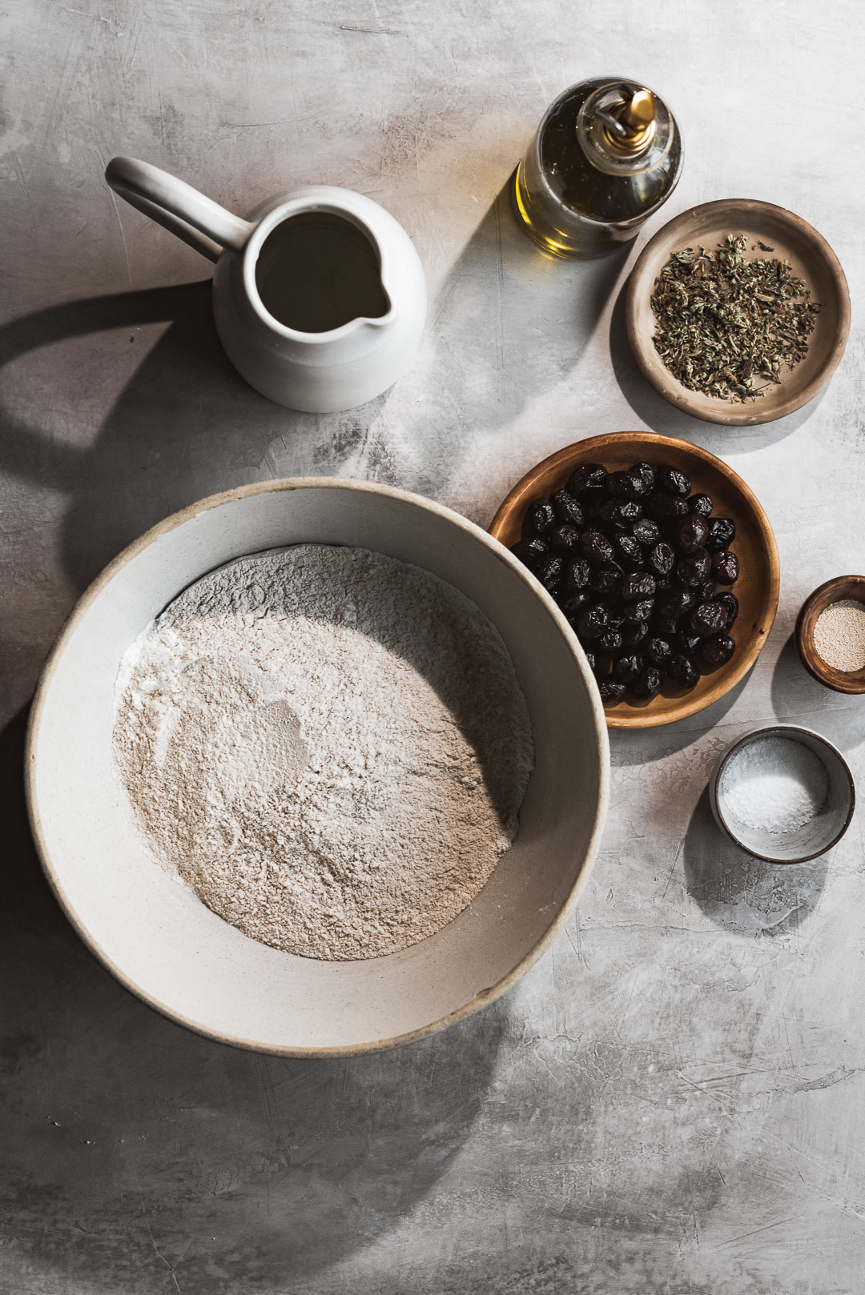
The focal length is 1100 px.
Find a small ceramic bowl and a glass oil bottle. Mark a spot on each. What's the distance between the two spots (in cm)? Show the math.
Small ceramic bowl: at (781, 247), depth ≈ 60.2 cm
Glass oil bottle: at (598, 167), depth ≈ 54.2 cm
Offset in the image plane ≈ 11.1 cm
Depth offset = 60.2 − 54.2 = 6.0 cm
Total distance = √(offset in the image plane² + depth offset²) = √(11.1² + 6.0²) = 12.6 cm
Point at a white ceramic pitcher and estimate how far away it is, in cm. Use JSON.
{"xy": [299, 284], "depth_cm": 53.3}
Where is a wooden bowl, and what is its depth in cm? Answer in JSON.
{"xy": [745, 548], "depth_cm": 59.3}
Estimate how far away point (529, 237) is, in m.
0.601
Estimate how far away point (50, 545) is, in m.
0.587
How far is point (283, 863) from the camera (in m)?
0.520
